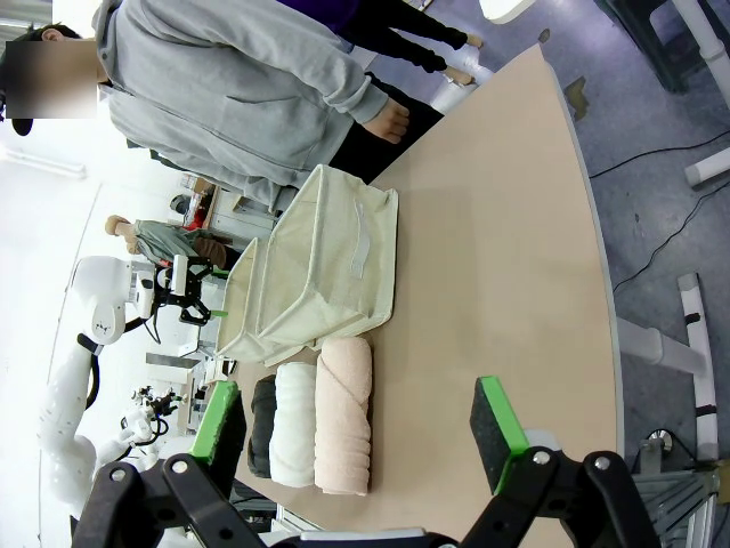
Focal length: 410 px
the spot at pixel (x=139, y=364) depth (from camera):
450 cm
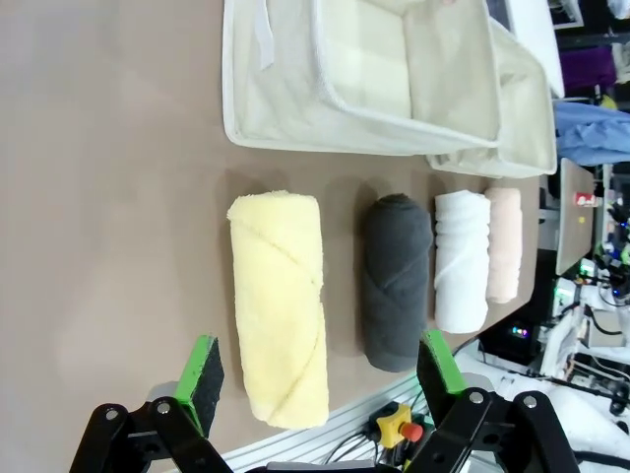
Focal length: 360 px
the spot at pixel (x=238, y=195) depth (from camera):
32 cm
